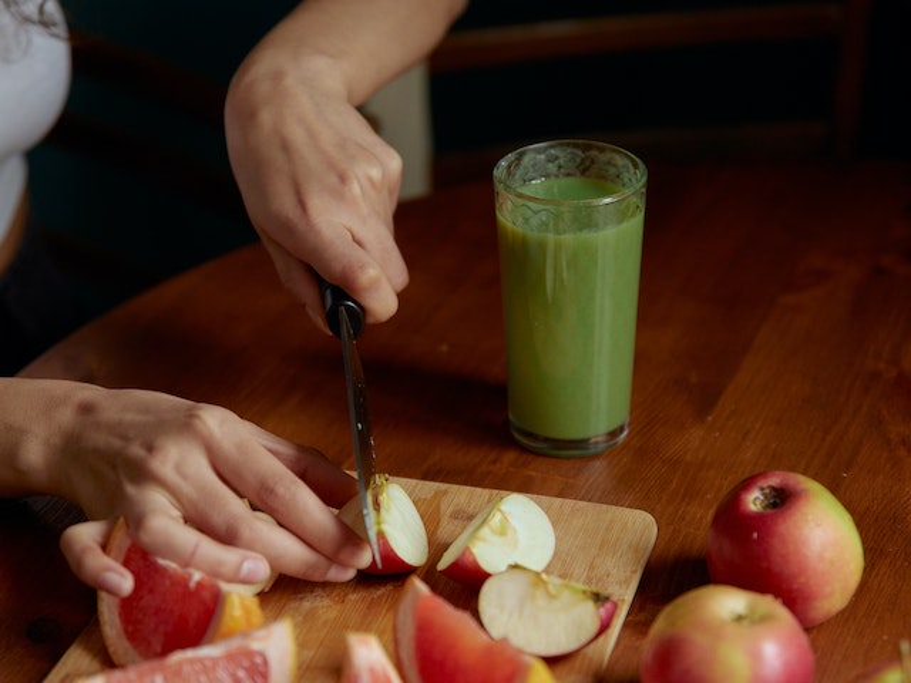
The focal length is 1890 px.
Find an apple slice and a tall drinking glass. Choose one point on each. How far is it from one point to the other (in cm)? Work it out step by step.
Apple slice: pixel (543, 612), depth ≈ 77.1 cm
Tall drinking glass: pixel (568, 290), depth ≈ 86.6 cm
Gap across the image ≈ 13.5 cm
Depth gap = 86.6 − 77.1 = 9.5 cm
Total distance = √(gap across the image² + depth gap²) = √(13.5² + 9.5²) = 16.5 cm
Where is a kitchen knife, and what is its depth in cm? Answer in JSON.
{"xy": [356, 397], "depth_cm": 84.1}
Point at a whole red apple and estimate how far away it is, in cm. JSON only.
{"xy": [787, 544], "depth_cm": 77.6}
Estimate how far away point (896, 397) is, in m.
0.919
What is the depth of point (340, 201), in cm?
90.3
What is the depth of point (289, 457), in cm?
84.5
